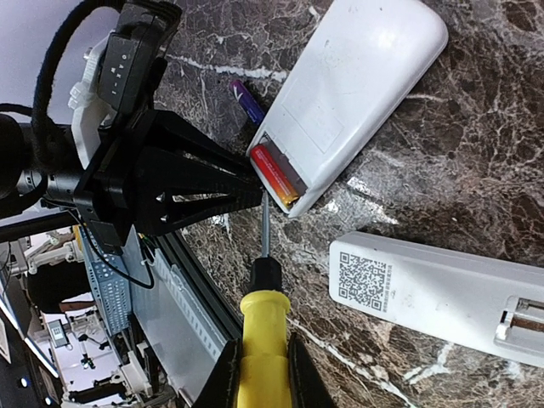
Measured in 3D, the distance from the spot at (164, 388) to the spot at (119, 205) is 98.1 cm.
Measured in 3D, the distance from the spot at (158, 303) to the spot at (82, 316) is 316.7 cm.
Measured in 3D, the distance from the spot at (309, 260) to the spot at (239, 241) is 7.5 cm.
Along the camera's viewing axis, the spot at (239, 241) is 23.9 cm out.
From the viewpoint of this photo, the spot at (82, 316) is 274.7 cm away.
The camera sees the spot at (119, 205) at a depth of 13.8 cm.
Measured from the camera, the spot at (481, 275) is 8.5 cm away.
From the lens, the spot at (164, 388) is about 83.2 cm away.
